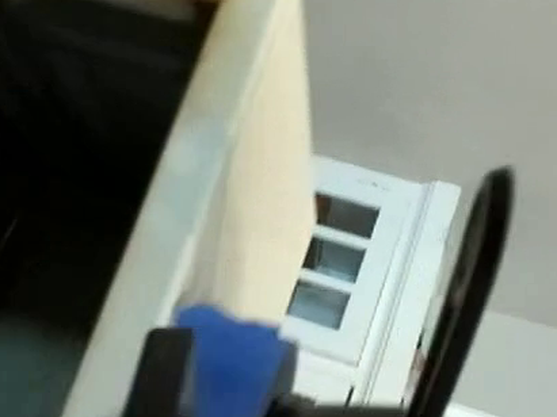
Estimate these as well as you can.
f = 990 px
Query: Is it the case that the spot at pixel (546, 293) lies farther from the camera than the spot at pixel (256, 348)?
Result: yes
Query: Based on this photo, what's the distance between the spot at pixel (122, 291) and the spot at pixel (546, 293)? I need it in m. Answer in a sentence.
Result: The spot at pixel (122, 291) and the spot at pixel (546, 293) sit about 2.35 metres from each other.
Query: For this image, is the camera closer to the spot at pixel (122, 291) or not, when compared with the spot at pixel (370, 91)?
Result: yes
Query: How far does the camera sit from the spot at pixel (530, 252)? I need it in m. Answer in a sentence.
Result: The depth at the spot at pixel (530, 252) is 2.37 metres.
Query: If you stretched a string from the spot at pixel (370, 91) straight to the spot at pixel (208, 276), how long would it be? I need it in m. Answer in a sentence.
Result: The real-world distance between the spot at pixel (370, 91) and the spot at pixel (208, 276) is approximately 1.93 metres.
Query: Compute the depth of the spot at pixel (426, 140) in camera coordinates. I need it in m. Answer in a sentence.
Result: From the viewpoint of this photo, the spot at pixel (426, 140) is 2.19 metres away.
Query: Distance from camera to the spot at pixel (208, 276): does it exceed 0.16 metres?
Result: yes
